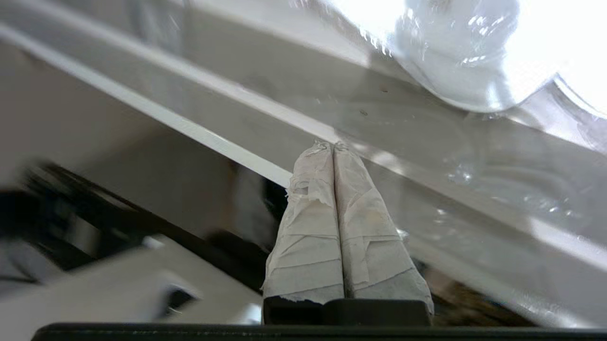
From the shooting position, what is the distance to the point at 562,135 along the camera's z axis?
11.88 inches

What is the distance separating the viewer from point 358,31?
0.345 meters

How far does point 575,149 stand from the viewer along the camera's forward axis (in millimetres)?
291

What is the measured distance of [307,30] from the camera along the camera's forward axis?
1.223 ft

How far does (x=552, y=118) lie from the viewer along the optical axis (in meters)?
0.298

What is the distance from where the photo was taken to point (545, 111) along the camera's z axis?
0.298 meters

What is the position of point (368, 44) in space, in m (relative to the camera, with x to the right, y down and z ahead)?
(0.072, -0.146, 0.349)

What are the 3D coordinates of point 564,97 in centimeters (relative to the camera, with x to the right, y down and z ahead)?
(24.2, -7.0, 28.3)

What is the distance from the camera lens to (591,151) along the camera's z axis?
29.2 centimetres

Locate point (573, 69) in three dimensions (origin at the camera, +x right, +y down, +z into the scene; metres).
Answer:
(0.237, -0.091, 0.268)

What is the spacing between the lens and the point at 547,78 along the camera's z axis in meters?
0.281

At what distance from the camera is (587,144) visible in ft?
0.964
